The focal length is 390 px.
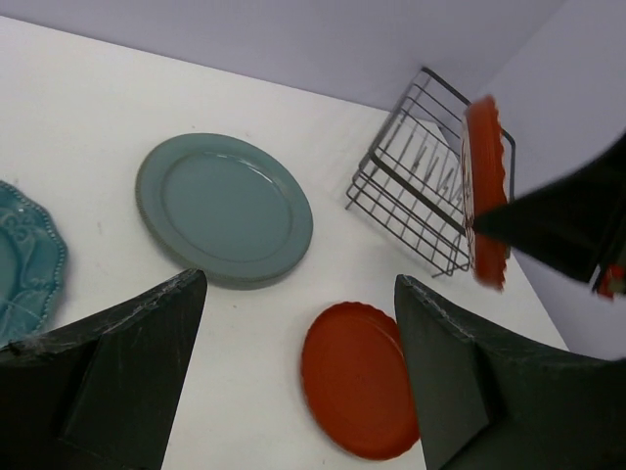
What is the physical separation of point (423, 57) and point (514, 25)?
18.9cm

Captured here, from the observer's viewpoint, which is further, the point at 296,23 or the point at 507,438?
the point at 296,23

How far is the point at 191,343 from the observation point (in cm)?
13.6

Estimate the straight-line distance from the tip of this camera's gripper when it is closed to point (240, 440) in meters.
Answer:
0.26

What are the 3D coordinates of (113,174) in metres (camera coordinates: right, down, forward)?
(-0.224, -0.072, 0.429)

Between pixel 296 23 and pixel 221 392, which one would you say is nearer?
pixel 221 392

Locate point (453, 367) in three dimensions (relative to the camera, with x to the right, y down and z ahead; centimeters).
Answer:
(3.2, 2.9, 8.7)

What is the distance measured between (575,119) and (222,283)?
2.313 feet

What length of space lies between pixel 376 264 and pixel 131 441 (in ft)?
1.59

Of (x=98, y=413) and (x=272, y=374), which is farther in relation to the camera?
(x=272, y=374)

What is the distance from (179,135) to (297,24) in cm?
28.5

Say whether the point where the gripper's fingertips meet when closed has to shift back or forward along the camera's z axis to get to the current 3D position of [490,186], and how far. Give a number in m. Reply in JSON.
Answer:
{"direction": "forward", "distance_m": 0.116}

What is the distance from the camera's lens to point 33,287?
0.32m

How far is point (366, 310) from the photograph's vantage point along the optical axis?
486 millimetres

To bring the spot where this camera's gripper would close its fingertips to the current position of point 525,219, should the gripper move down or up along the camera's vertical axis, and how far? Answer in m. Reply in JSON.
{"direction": "up", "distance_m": 0.029}

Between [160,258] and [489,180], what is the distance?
1.049ft

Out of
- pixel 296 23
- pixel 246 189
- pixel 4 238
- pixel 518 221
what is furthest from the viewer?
pixel 296 23

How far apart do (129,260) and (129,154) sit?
0.14 m

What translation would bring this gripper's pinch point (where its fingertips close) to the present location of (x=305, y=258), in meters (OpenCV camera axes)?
(-0.004, 0.008, 0.350)

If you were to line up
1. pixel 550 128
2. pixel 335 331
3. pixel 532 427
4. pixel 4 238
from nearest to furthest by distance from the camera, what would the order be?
pixel 532 427 < pixel 4 238 < pixel 335 331 < pixel 550 128

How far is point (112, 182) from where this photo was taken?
42.3 cm

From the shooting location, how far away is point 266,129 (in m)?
0.60

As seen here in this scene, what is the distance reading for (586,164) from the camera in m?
0.21

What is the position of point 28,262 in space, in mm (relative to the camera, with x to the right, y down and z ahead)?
(-245, 21, 327)

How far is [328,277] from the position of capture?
19.69 inches

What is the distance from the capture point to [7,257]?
0.33 m

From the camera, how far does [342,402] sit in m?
0.41
